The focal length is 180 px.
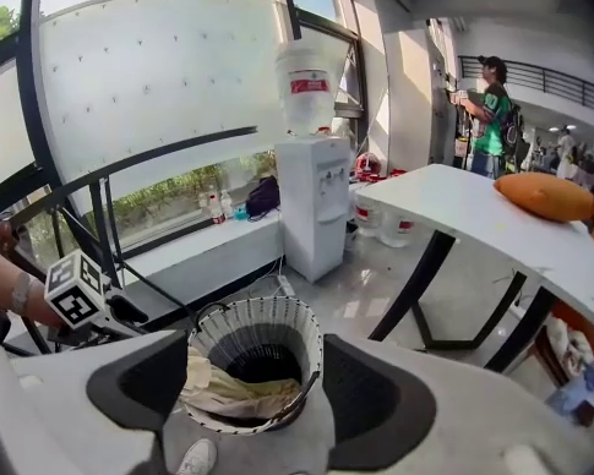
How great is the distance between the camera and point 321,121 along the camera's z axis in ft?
2.685

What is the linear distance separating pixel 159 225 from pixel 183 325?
66.8 cm

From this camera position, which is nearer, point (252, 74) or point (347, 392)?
point (347, 392)

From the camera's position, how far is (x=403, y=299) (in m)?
0.565

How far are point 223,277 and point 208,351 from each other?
55.2cm

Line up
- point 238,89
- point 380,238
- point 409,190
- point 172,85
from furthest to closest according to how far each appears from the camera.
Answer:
point 380,238
point 238,89
point 172,85
point 409,190

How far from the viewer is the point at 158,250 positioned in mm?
893

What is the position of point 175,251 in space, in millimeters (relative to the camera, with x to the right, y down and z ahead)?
(-673, 77, 885)

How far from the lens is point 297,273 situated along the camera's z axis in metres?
1.284

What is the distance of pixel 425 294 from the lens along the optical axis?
3.456 feet

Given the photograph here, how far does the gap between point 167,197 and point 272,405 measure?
4.141 feet

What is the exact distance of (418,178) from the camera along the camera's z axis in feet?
1.827

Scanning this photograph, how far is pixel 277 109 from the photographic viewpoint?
123.6 centimetres

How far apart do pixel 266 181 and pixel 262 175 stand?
6.15 inches

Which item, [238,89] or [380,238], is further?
[380,238]

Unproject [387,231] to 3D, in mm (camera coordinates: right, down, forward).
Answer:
(747, -48, 1501)

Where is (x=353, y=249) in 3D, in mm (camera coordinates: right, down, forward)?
(458, 92, 1506)

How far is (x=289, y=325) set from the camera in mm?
651

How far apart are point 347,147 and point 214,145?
0.795m

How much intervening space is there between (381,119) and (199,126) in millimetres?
1753

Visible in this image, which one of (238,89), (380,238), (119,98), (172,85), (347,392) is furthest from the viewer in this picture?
(380,238)

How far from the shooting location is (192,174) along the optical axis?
104.9cm

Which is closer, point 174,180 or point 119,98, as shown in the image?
point 119,98
